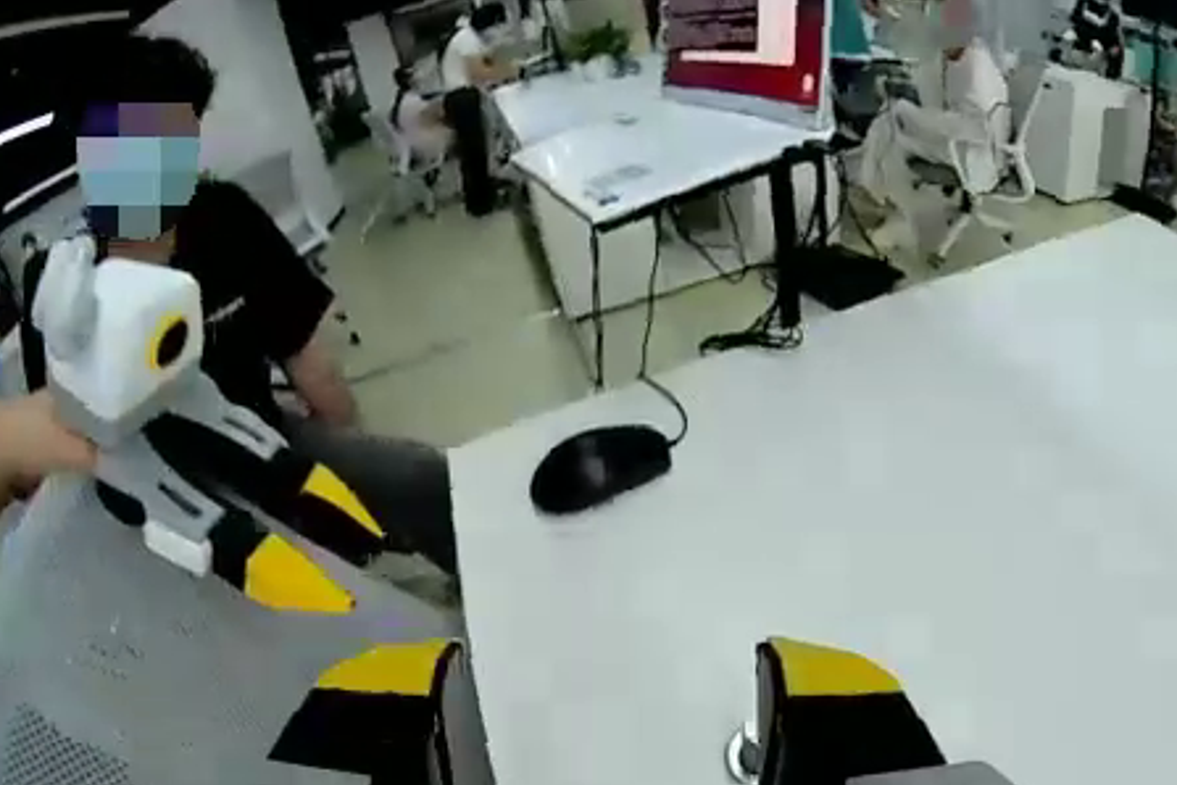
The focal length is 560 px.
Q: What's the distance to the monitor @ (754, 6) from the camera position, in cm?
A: Around 47.8cm
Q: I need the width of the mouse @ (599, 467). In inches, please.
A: Around 2.2in
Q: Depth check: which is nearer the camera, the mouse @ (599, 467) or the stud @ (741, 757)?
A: The stud
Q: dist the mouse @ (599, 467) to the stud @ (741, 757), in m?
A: Around 0.234m
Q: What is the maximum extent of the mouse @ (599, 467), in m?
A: Around 0.113m
